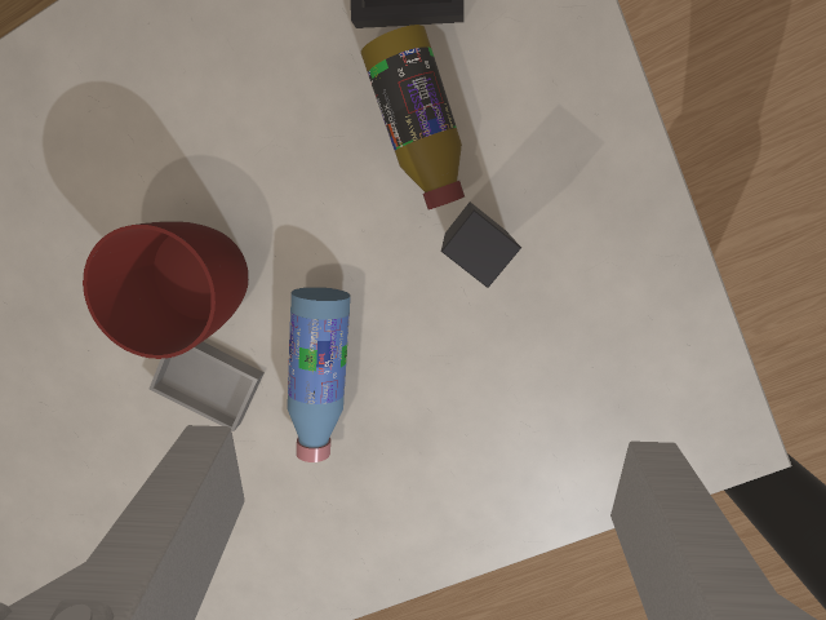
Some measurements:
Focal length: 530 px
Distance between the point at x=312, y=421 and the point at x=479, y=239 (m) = 0.215
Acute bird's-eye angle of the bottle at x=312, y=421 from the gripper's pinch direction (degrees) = 86
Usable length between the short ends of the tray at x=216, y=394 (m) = 0.078
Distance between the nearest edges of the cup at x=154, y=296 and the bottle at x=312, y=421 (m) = 0.040
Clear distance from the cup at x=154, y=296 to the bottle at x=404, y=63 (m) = 0.150
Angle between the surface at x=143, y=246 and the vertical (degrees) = 8
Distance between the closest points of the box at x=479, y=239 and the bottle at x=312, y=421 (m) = 0.091
